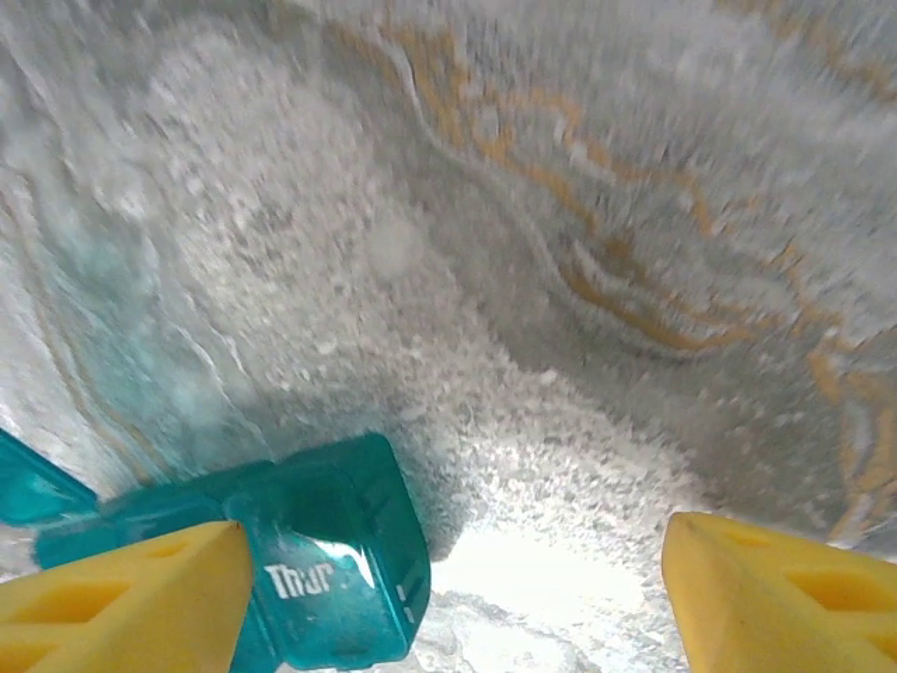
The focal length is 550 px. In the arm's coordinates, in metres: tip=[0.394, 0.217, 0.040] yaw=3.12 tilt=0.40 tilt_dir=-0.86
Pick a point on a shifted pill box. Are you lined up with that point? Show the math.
Shifted pill box: pixel (324, 550)
Where the gripper would land: (484, 491)
Gap right in the image ≈ -0.025 m
Gap up in the image ≈ -0.004 m
Image right, in the arm's axes = (cos(yaw), sin(yaw)) = (cos(3.12), sin(3.12)) = (-1.000, 0.022)
Image up, in the arm's axes = (-sin(yaw), cos(yaw)) = (-0.022, -1.000)
Move = gap right × image right + gap up × image up = -0.025 × (-1.000, 0.022) + (-0.004) × (-0.022, -1.000) = (0.025, 0.003) m
New position = tip + move = (0.394, 0.217) + (0.025, 0.003) = (0.419, 0.220) m
Length of the move = √(0.025² + 0.003²) = 0.025 m
Lined up (within 0.02 m)? 0.025 ≥ 0.02, so no
